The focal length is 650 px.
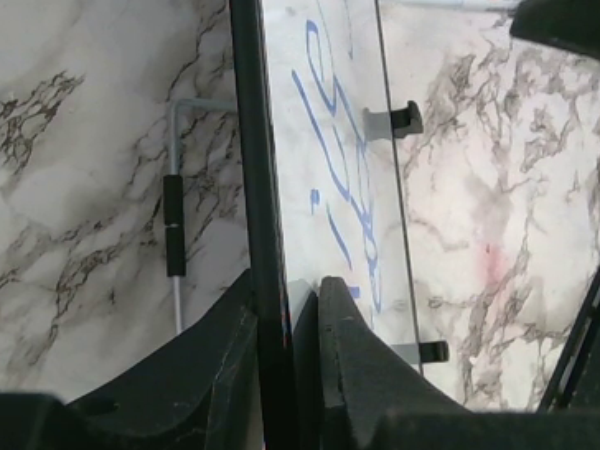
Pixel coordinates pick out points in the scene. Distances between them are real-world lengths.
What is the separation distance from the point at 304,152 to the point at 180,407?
8.4 centimetres

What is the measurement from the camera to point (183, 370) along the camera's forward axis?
0.297 ft

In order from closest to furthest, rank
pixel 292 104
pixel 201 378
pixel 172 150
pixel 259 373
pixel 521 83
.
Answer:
pixel 201 378
pixel 259 373
pixel 292 104
pixel 172 150
pixel 521 83

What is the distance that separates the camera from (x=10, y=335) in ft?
0.970

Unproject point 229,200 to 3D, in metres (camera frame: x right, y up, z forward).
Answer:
(-0.039, 0.014, 0.367)

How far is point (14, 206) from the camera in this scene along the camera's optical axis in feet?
1.000

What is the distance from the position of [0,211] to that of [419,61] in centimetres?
30.5

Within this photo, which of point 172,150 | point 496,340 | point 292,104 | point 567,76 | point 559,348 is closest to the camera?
point 292,104

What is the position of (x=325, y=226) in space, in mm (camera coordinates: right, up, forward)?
(7, 0, 165)

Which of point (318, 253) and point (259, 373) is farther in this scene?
point (318, 253)

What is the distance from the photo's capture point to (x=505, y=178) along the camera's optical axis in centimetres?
49.9

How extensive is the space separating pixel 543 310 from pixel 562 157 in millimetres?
138

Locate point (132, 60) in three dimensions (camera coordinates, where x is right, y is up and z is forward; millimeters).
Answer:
(-90, 89, 349)

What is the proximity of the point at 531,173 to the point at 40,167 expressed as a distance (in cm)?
37.4

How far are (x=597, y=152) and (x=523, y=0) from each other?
1.298 feet

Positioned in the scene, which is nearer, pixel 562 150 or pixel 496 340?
pixel 496 340

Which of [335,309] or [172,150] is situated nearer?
[335,309]

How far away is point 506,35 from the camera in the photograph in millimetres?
532

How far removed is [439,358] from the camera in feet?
1.339

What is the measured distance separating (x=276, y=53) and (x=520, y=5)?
0.438 feet

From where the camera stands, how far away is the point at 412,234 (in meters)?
0.438

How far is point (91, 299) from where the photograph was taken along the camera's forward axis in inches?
12.47

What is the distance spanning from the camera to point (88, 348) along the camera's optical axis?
0.313m
